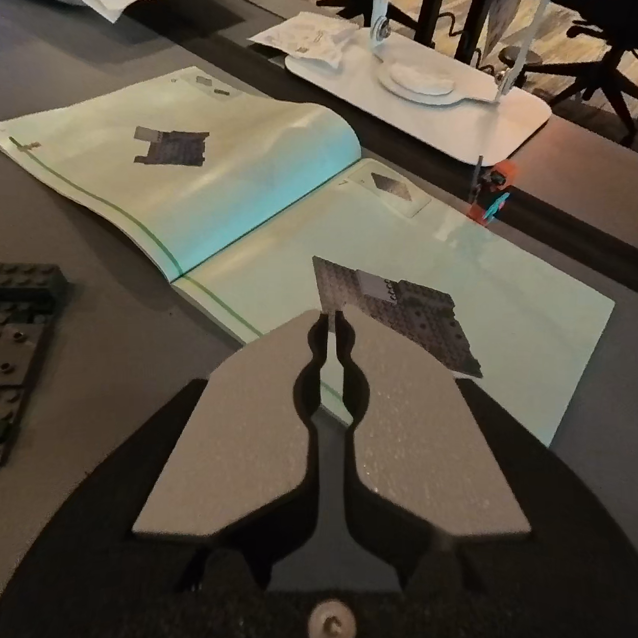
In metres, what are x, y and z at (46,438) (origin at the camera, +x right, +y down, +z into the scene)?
(-0.111, 0.050, 0.170)

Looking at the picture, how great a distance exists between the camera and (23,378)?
7.03 inches

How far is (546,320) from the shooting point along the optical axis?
234 mm

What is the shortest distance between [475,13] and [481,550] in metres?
2.032

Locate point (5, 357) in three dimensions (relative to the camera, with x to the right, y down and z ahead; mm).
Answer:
(-137, 18, 184)

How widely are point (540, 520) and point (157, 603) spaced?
5.7 cm

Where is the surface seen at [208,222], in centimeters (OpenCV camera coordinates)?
(-6.1, -5.3, 23.7)

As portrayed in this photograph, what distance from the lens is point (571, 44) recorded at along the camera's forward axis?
8.596 feet

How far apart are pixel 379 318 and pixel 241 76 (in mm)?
282

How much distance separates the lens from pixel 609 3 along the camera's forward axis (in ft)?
4.021

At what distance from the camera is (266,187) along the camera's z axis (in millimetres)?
260

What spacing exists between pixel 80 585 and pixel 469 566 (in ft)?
0.181

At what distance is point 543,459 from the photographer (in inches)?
2.88

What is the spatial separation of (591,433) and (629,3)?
1579 millimetres

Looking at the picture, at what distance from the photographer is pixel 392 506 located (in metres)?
0.065

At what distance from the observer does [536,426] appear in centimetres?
19.2

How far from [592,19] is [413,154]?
4.728ft

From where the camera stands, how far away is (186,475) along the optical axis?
0.072 m
